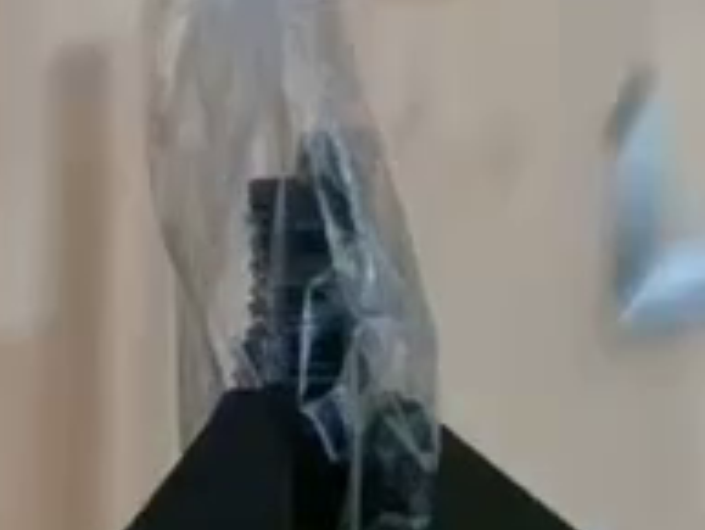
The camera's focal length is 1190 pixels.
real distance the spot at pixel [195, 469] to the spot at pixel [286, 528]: 1.2cm
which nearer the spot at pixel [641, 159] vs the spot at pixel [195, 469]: The spot at pixel [195, 469]
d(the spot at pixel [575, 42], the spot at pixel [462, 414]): 12.7cm
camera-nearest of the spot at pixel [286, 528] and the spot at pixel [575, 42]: The spot at pixel [286, 528]
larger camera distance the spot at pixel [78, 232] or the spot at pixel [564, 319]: The spot at pixel [78, 232]
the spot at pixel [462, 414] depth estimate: 38.7cm
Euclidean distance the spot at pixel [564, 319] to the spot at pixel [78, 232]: 18.1cm
